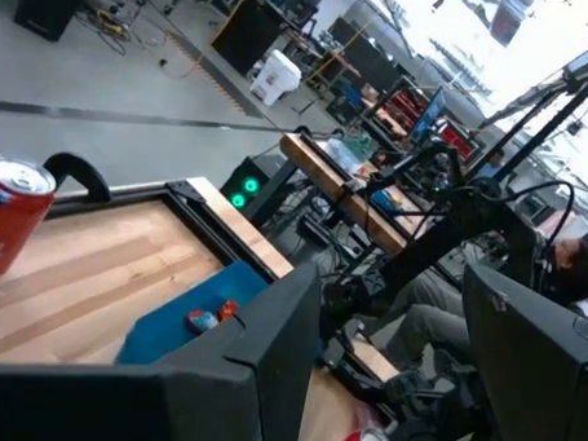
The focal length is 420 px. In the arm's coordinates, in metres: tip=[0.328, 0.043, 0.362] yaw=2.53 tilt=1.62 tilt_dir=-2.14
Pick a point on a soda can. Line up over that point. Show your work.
Soda can: at (3, 202)
Going straight down, the gripper lands: below the image
Gap right in the image ≈ -0.217 m
Gap up in the image ≈ 0.259 m
Image right, in the arm's axes = (cos(yaw), sin(yaw)) = (cos(2.53), sin(2.53)) = (-0.819, 0.574)
Image up, in the arm's axes = (-sin(yaw), cos(yaw)) = (-0.574, -0.819)
Move = gap right × image right + gap up × image up = -0.217 × (-0.819, 0.574) + 0.259 × (-0.574, -0.819) = (0.029, -0.337) m
New position = tip + move = (0.328, 0.043) + (0.029, -0.337) = (0.357, -0.294) m
Length of the move = √(0.029² + (-0.337)²) = 0.338 m
Already lined up (within 0.02 m)? 0.338 ≥ 0.02, so no
